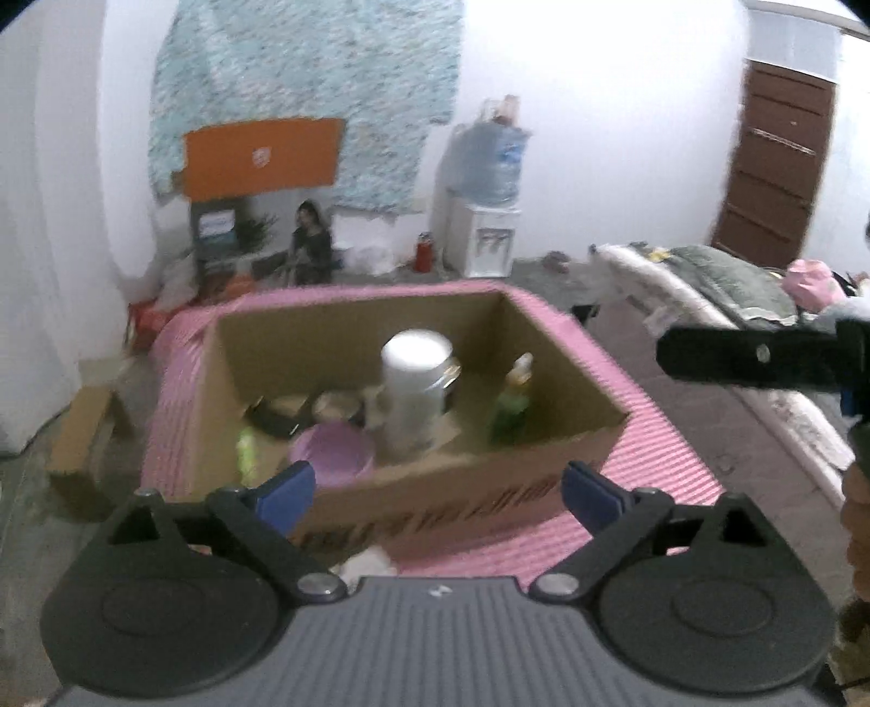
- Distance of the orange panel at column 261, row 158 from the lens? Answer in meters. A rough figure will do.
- 0.92 meters
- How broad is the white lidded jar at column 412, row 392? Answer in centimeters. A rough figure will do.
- 5 centimeters
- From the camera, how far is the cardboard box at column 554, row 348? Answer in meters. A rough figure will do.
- 0.37 meters
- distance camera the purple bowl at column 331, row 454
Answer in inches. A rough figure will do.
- 14 inches
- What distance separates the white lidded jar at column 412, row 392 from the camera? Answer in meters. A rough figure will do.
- 0.32 meters
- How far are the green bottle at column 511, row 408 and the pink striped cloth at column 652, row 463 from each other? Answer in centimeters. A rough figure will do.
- 18 centimeters
